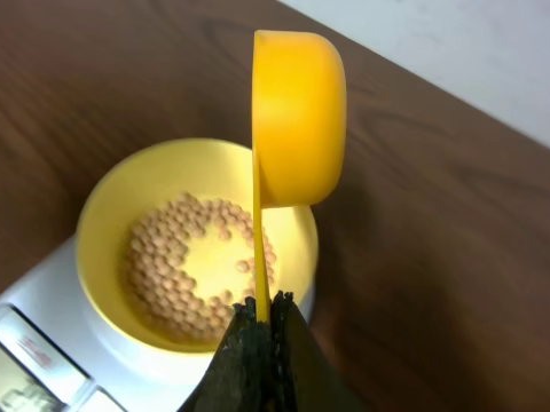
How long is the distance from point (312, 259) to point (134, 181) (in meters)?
0.107

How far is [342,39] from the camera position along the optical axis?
1.426ft

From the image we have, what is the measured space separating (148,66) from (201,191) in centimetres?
19.0

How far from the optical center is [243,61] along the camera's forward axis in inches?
15.08

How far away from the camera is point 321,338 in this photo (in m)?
0.253

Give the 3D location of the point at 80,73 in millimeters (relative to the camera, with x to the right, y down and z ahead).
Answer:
(-180, -122, 333)

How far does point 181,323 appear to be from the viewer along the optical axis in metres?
0.197

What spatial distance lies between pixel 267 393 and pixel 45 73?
1.206 feet

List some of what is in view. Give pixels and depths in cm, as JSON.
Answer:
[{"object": "bright yellow scoop", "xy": [298, 115], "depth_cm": 11.2}]

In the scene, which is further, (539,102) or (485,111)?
(485,111)

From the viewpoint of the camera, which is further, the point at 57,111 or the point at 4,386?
the point at 57,111

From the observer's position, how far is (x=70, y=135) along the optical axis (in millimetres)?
296

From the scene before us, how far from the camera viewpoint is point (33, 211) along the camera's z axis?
0.847 ft

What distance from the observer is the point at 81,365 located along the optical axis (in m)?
0.197

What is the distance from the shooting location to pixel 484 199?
0.348m

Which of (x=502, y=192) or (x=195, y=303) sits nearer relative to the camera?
(x=195, y=303)

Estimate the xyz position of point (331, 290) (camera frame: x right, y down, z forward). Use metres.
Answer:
(0.041, 0.061, 0.272)

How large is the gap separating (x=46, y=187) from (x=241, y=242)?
6.29 inches
